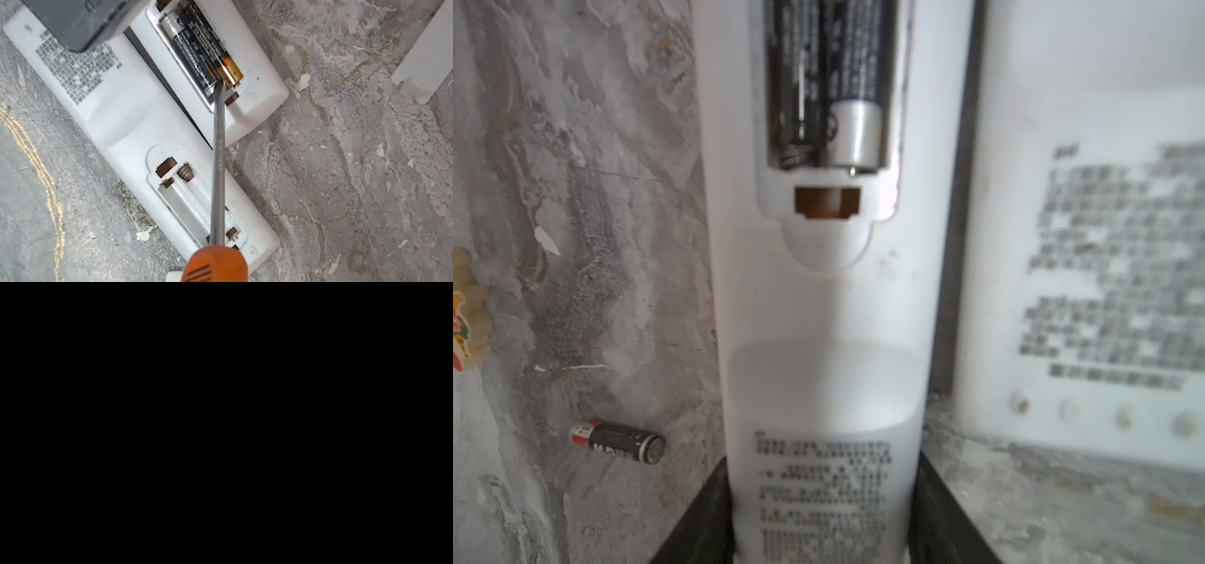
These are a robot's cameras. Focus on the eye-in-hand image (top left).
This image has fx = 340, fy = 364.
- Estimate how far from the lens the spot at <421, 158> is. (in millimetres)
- 208 millimetres.
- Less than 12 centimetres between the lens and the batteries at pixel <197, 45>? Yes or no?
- No.
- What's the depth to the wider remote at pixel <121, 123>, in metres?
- 0.181 metres.
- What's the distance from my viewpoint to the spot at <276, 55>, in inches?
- 8.1 inches.
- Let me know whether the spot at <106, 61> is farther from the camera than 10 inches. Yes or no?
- No.
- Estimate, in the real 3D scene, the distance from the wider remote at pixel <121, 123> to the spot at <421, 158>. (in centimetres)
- 17.3 centimetres.
